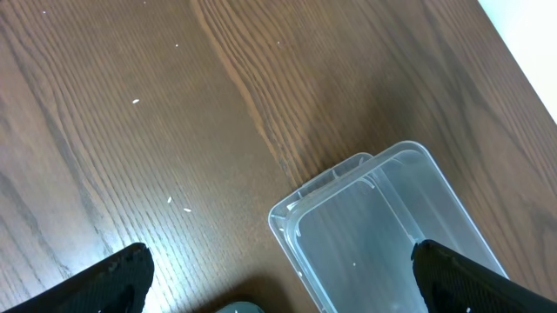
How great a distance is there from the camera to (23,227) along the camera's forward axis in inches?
10.72

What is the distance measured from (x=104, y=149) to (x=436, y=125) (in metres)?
0.386

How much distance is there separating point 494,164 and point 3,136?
1.828 feet

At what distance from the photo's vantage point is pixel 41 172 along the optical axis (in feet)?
0.923

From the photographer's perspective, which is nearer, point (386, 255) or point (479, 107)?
point (386, 255)

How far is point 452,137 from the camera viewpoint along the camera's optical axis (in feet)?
1.159

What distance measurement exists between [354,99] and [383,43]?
8.9 cm

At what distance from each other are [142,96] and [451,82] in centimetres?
37.9

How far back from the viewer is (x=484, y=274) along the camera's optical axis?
0.069 metres

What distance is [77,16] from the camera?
0.309 metres

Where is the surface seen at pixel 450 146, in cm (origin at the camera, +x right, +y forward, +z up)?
(21.2, 35.1, 1.4)

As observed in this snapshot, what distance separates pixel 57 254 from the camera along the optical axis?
10.74 inches

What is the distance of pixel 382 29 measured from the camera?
36.2 cm

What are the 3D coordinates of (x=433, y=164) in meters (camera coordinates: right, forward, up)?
(0.123, 0.226, -0.006)

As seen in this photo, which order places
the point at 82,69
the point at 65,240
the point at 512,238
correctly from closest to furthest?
the point at 65,240, the point at 82,69, the point at 512,238

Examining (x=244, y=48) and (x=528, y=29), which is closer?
(x=244, y=48)

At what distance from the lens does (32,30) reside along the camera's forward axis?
0.985ft

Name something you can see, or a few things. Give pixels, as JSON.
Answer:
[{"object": "clear tub", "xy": [374, 227]}]
